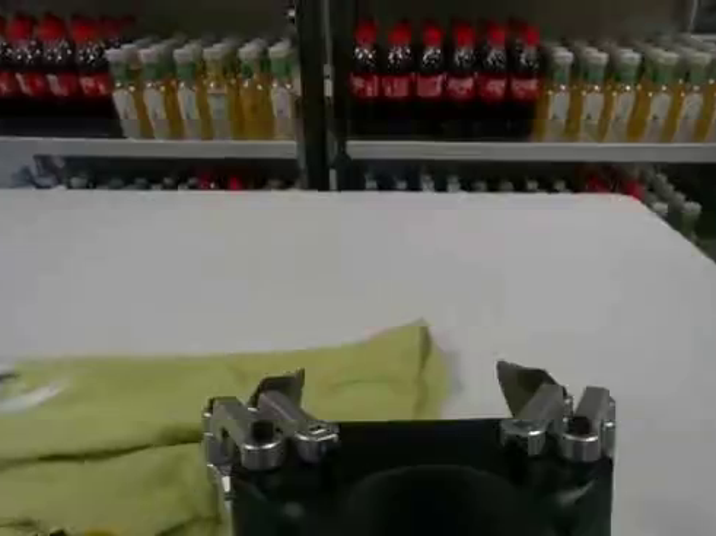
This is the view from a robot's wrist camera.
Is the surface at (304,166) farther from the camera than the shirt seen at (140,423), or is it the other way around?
surface at (304,166)
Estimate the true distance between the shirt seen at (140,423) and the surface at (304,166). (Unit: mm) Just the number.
823
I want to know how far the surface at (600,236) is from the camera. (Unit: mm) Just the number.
539
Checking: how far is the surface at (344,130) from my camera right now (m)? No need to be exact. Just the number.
1.11
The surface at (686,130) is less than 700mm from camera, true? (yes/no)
no
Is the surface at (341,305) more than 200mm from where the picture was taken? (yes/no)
yes
